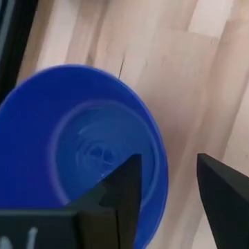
How far do I shift left or right to line up with the round dark blue mini bowl seen at (76, 156)? Tell me briefly. From here, 63 mm left.
What depth does the camera see the round dark blue mini bowl seen at (76, 156) at? Answer in a sentence. The depth is 160 mm.
